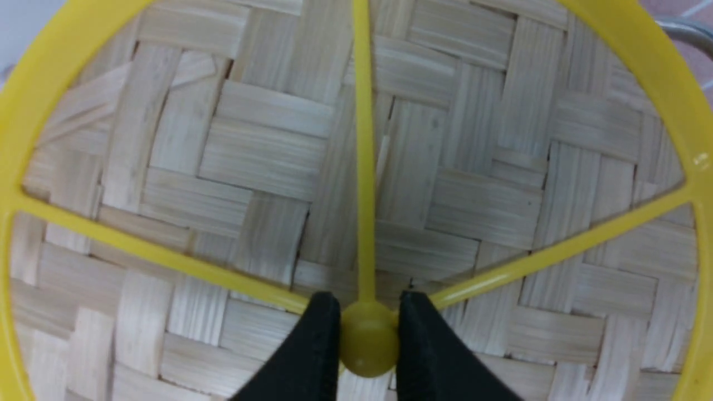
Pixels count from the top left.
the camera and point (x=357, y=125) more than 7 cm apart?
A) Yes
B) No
A)
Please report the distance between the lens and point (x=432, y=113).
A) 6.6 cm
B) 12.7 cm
B)
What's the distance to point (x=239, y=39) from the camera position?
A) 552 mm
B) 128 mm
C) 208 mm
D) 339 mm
B)
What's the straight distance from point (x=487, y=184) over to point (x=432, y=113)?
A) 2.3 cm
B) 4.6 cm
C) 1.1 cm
A)
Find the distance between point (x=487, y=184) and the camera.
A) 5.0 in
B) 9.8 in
A)
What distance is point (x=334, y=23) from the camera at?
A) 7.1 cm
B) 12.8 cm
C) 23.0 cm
B)
